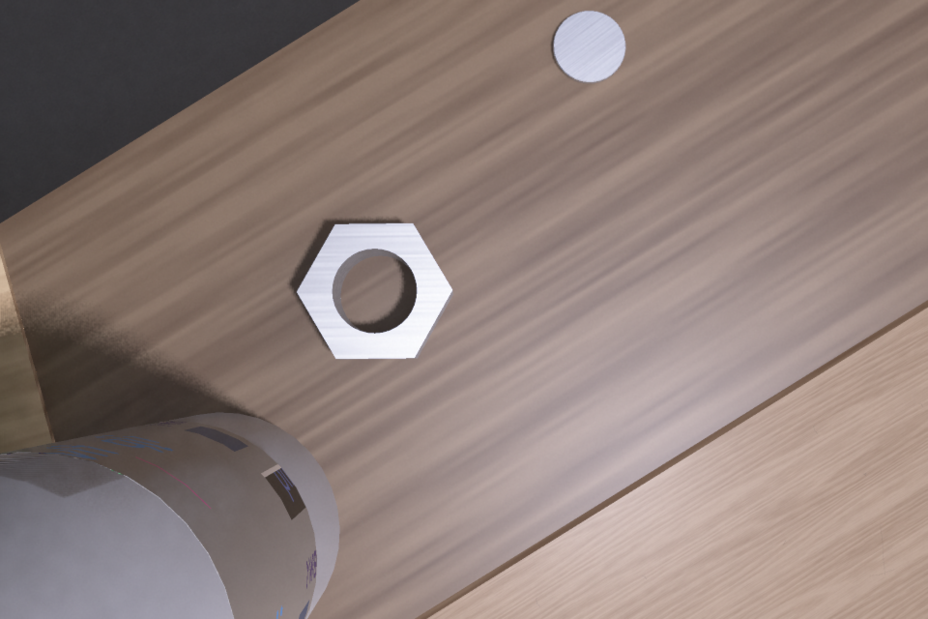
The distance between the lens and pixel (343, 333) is two hundred forty-four millimetres.
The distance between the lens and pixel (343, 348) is two hundred forty-three millimetres.
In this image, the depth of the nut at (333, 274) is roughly two hundred forty-four millimetres.
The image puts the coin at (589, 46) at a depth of two hundred sixty-two millimetres.
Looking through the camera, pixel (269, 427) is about two hundred fifty millimetres away.
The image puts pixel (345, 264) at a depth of two hundred forty-nine millimetres.
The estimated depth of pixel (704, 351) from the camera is two hundred sixty millimetres.
